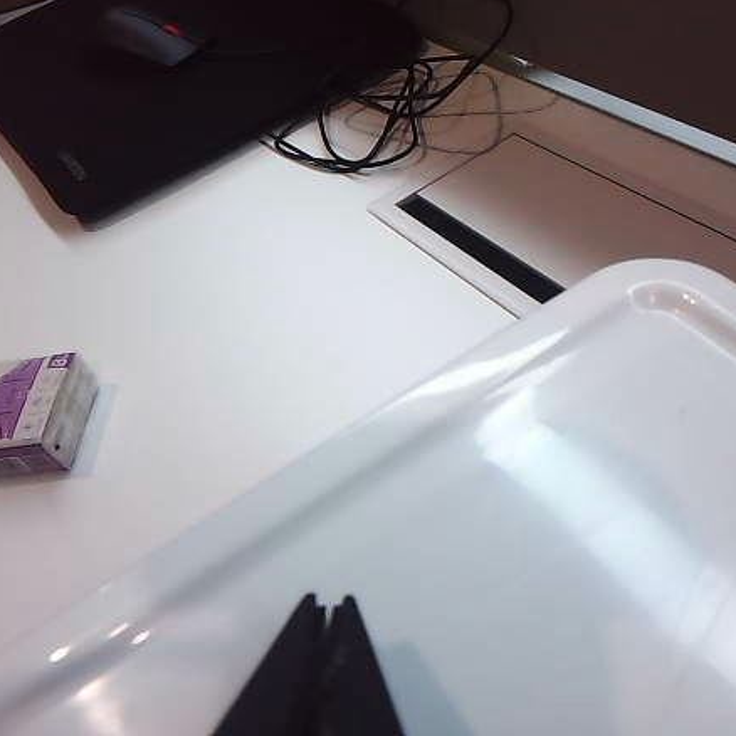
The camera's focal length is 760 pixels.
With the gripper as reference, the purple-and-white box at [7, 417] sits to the left.
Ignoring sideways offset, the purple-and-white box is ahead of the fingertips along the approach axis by 8.0 inches.
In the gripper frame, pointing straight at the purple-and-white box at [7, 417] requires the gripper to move down.
